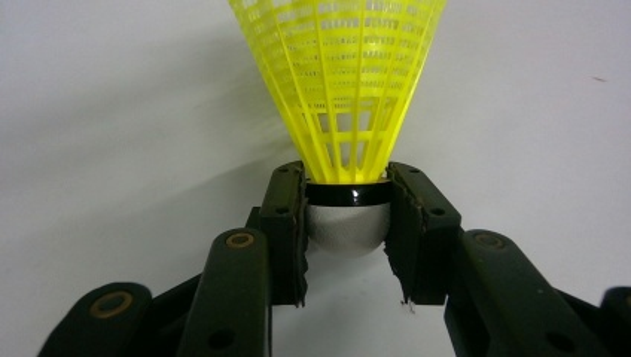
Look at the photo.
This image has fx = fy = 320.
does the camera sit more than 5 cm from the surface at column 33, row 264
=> yep
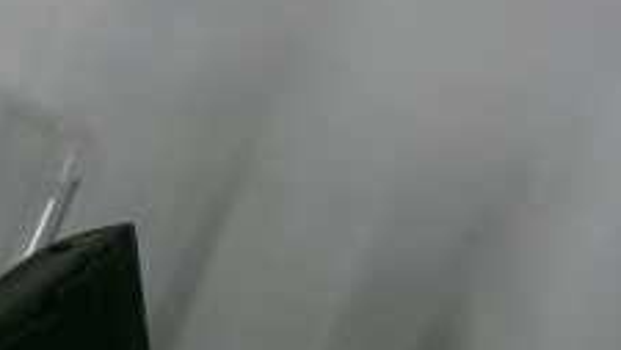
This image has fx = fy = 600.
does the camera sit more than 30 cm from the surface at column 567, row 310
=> nope
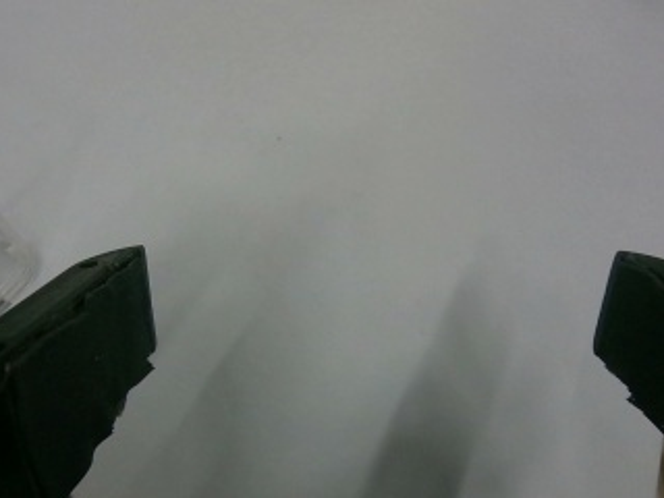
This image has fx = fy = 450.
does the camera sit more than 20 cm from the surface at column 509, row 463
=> nope
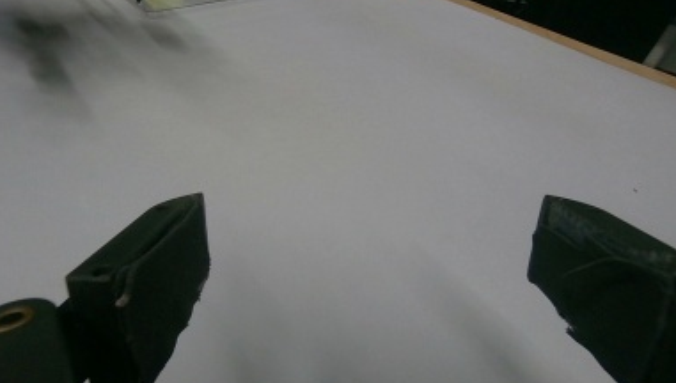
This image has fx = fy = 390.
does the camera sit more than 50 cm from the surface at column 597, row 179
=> nope
